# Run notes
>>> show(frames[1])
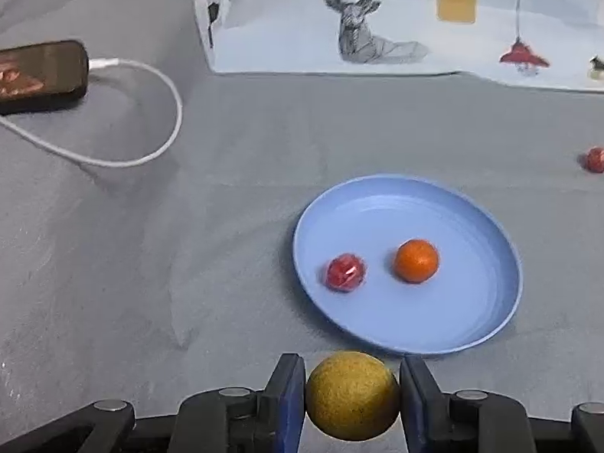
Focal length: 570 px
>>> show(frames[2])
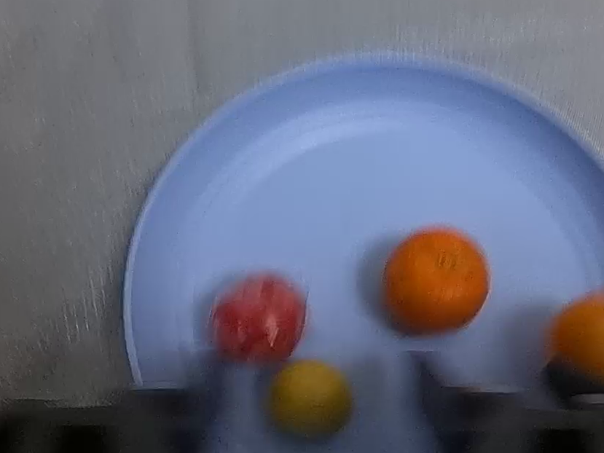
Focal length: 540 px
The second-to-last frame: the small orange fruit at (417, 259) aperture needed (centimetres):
3.9
